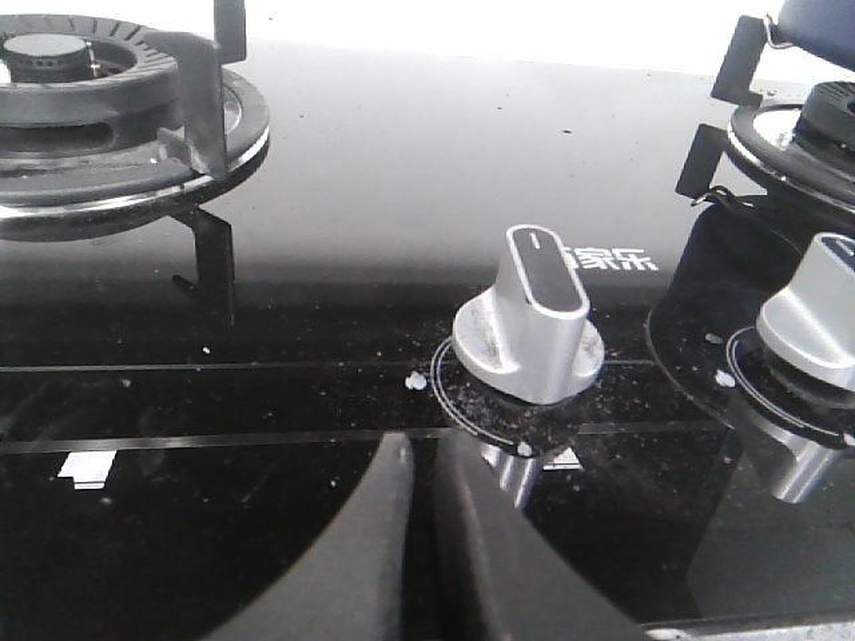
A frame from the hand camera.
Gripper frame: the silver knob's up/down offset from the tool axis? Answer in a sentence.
Looking through the wrist camera, the vertical separation between the gripper's forward line and the silver knob is 7mm up.
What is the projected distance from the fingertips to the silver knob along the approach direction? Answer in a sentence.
The along-axis distance from the fingertips to the silver knob works out to 55mm.
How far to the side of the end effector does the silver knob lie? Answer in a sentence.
The arm's lateral step to align the jaws with the silver knob is 26mm to the right.
